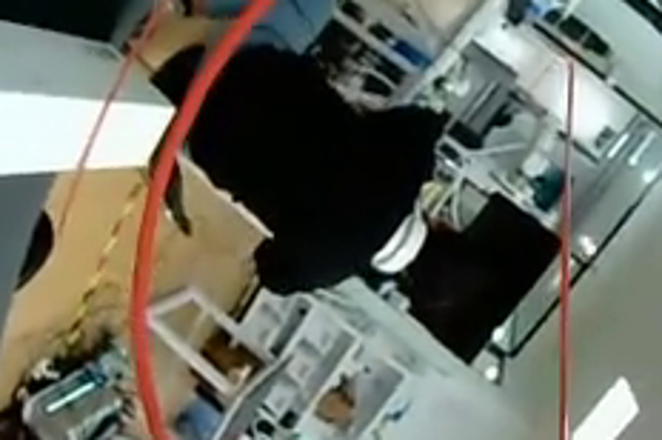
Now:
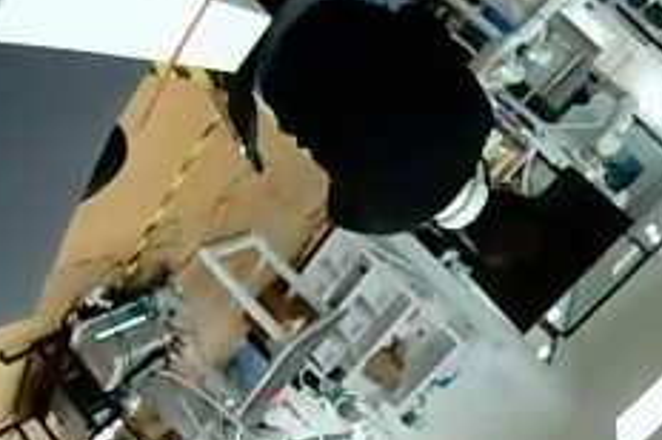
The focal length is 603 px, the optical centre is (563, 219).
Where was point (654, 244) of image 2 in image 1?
[590, 255]
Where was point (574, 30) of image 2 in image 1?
[490, 57]
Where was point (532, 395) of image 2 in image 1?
[485, 418]
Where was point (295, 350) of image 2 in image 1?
[246, 400]
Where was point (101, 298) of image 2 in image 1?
[47, 369]
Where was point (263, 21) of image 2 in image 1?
[169, 111]
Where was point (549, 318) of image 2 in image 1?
[494, 340]
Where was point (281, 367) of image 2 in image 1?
[234, 419]
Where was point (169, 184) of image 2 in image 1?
[102, 249]
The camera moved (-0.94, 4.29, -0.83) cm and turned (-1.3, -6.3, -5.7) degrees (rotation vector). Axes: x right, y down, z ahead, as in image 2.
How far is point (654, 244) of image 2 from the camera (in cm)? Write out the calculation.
Same point in image 1: (590, 255)
Lens distortion: small
With the camera's turn undone = (590, 255) rotated by (1.3, 6.3, 5.7) degrees = (654, 247)
Parallax in y = 247 - 244 = 3 px, too small to triangulate
Depth ≈ 649.9 cm
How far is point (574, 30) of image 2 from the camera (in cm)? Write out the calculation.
Same point in image 1: (490, 57)
Lens distortion: too large to triangulate
Depth ≈ 198.2 cm
